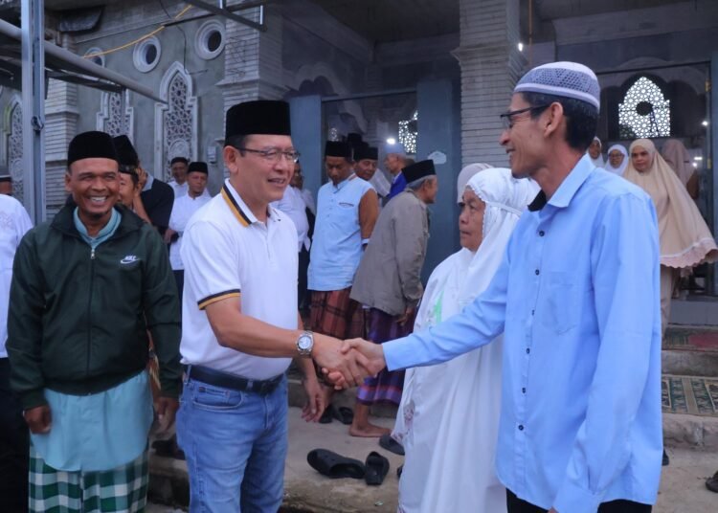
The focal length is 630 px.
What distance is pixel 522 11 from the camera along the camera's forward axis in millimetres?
9938

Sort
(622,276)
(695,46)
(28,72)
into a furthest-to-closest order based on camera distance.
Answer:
(695,46) > (28,72) > (622,276)

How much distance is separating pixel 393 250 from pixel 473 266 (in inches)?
78.1

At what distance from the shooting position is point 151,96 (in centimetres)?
580

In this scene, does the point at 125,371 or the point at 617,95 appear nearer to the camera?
the point at 125,371

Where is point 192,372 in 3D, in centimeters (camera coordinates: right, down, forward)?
(-60, 42, 227)

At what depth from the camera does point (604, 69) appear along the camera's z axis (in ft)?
35.3

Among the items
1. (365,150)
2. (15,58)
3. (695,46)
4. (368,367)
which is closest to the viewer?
(368,367)

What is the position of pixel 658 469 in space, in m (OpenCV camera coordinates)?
(0.73, 0.52, 1.54)

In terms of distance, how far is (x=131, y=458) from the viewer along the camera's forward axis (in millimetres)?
2691

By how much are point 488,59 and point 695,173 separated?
301 centimetres

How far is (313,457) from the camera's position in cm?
387

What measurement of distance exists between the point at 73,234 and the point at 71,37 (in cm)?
1029

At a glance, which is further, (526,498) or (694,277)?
(694,277)

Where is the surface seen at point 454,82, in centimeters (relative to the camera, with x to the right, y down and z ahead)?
(117, -213, 771)

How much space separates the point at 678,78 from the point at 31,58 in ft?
33.8

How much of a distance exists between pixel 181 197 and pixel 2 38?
2.79 meters

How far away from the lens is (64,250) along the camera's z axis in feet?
8.50

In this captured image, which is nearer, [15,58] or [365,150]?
[15,58]

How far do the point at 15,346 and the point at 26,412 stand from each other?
0.27 meters

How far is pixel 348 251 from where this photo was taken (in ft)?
17.0

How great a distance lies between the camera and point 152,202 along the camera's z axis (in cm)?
528

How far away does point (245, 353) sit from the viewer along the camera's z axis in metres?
2.12
